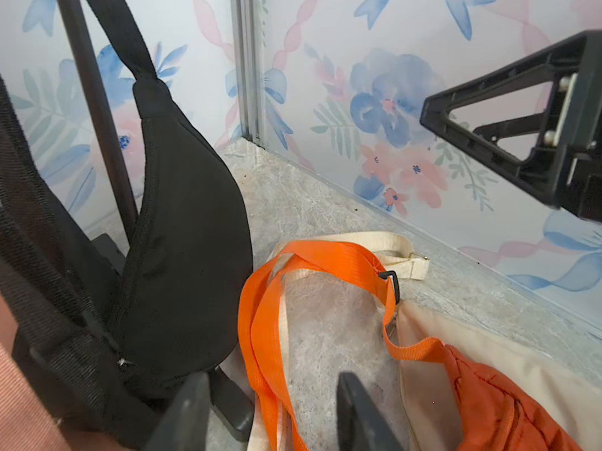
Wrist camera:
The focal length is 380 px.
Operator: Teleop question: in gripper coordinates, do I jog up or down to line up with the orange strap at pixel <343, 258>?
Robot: down
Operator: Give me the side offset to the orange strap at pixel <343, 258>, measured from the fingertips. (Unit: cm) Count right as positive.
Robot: 8.3
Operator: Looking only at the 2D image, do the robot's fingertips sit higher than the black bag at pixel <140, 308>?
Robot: no
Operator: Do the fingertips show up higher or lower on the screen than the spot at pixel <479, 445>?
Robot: higher
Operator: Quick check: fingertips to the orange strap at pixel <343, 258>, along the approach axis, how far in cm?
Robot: 29.6
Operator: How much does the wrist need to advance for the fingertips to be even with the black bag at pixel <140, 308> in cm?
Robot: 21.1
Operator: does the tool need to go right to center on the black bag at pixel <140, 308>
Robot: no
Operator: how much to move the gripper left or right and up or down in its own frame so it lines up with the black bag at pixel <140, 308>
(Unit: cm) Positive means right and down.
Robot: -12.9, 18.9
